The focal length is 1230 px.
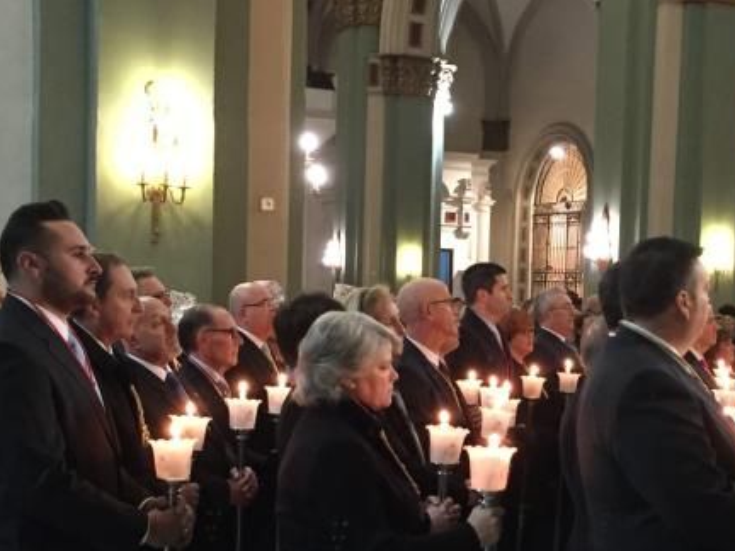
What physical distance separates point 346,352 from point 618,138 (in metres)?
11.1

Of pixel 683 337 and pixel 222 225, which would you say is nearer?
pixel 683 337

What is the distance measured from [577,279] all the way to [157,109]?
20.5 metres

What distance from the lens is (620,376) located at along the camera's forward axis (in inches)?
113

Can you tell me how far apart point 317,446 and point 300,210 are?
6.11 m

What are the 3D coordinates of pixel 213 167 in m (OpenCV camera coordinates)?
(-0.93, -0.65, 7.69)

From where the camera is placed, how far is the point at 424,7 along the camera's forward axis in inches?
774

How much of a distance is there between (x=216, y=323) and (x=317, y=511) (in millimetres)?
2220

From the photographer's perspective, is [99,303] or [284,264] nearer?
[99,303]

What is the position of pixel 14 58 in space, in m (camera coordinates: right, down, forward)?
(-2.09, -1.28, 7.60)

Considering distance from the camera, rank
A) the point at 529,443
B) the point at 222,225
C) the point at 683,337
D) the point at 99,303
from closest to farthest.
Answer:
1. the point at 683,337
2. the point at 99,303
3. the point at 529,443
4. the point at 222,225

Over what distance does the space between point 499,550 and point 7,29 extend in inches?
166

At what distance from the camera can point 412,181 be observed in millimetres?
19738

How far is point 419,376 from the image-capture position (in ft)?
16.3

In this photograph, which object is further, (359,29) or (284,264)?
(359,29)

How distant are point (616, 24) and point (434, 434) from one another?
36.7 feet

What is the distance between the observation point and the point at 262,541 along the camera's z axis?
5.58 meters

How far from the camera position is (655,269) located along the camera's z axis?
116 inches

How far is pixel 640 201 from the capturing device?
1347 cm

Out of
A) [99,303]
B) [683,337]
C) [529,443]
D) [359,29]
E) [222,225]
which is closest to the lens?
[683,337]

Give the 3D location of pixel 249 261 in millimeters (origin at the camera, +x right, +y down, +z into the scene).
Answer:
(-786, -90, 8348)

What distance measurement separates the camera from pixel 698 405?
282 centimetres

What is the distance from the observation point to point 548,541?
7.31 metres
